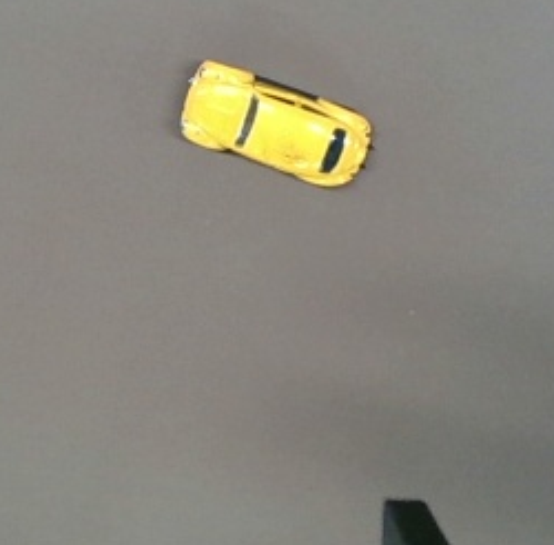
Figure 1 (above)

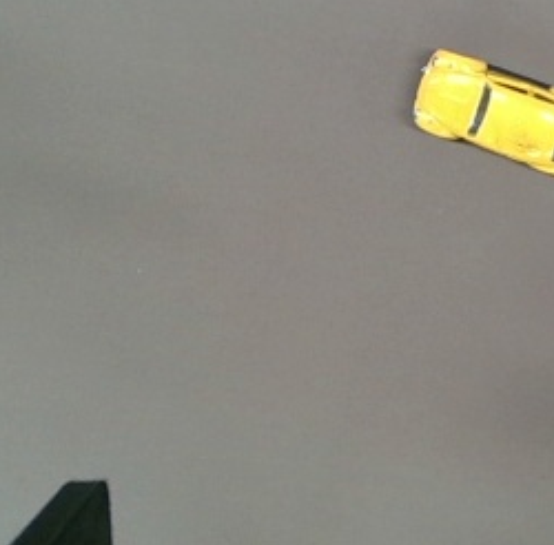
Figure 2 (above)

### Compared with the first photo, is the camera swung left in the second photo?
Yes.

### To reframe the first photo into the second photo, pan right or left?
Left.

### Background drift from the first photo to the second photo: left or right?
Right.

